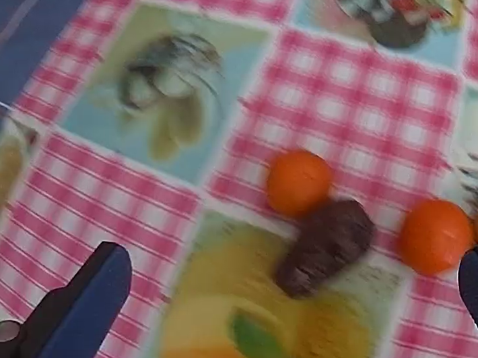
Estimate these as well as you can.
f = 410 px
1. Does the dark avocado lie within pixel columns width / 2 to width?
yes
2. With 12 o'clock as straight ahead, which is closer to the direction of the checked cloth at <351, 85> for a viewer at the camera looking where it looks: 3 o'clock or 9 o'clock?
3 o'clock
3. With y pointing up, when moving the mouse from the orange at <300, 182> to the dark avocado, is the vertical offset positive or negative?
negative
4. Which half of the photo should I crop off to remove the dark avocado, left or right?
right
